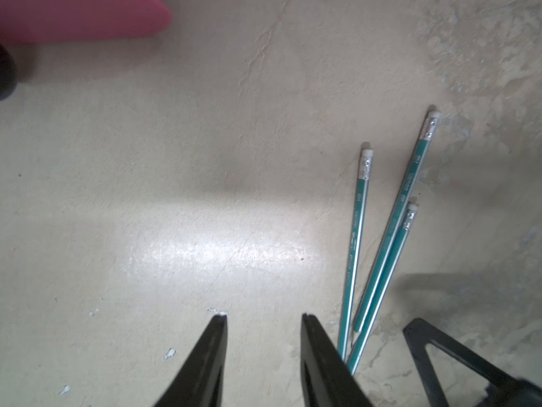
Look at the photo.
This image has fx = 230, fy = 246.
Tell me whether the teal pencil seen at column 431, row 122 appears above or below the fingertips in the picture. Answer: above
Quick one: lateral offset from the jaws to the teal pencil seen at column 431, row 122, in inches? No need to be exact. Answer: right: 4 inches
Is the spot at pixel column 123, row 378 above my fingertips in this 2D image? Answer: no
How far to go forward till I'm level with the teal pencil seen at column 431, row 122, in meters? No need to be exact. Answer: 0.10 meters
